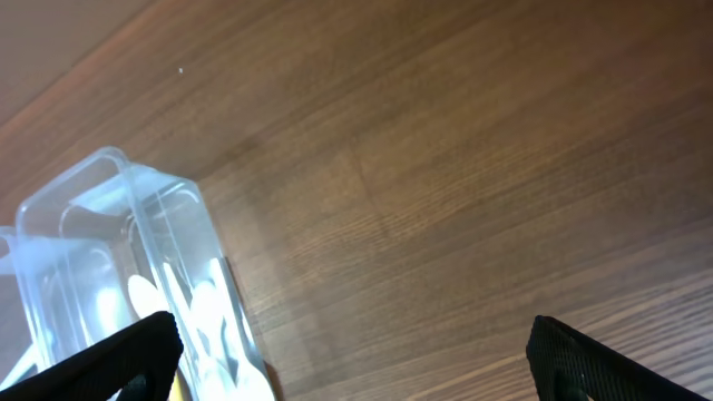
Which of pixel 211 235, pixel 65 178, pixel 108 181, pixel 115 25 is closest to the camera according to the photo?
pixel 65 178

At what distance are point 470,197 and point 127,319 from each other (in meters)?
0.380

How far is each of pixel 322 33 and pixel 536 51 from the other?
0.197m

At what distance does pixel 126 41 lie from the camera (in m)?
0.434

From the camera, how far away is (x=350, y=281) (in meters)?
0.325

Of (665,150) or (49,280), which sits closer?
(665,150)

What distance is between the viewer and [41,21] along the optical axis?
1.305 feet

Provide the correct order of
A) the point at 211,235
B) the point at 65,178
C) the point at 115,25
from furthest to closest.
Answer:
the point at 115,25
the point at 211,235
the point at 65,178

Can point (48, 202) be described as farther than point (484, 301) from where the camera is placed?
Yes

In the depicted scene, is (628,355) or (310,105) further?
(310,105)

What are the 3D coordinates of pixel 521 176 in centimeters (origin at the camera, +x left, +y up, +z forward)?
(-13.7, 1.8, 29.3)

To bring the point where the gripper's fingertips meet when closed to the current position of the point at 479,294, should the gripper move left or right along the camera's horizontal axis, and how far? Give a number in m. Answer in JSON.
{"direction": "right", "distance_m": 0.103}

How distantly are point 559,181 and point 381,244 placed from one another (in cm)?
15.3

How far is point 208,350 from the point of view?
357mm

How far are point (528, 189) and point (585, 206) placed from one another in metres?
0.042

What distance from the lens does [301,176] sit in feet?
1.147

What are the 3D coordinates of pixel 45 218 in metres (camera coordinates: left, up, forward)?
(0.294, -0.019, 0.341)

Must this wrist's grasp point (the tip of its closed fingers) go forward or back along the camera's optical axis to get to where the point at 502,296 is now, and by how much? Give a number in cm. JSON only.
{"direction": "forward", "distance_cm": 19.3}

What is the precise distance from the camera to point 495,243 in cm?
29.4

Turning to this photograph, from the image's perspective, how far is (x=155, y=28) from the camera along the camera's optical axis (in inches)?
16.63

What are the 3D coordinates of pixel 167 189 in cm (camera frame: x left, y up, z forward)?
(20.2, 1.0, 39.2)

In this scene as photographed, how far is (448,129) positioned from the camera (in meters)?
0.313

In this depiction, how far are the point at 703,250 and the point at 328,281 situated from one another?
11.21 inches

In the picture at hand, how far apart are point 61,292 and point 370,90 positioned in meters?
0.391

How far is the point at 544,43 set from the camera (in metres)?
0.297

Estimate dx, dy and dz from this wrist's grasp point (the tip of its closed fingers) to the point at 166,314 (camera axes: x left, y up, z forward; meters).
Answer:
(0.047, 0.006, -0.004)

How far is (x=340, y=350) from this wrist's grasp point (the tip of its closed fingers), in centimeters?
24.9
